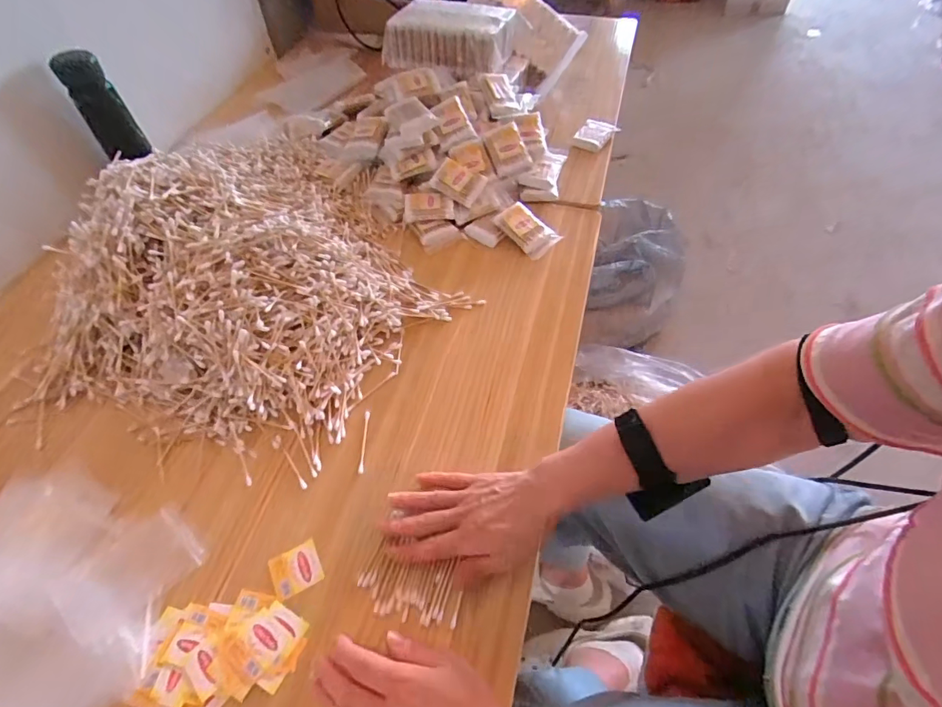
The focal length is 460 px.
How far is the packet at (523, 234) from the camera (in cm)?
72.2
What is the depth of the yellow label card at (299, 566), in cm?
44.8
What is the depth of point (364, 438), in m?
0.521
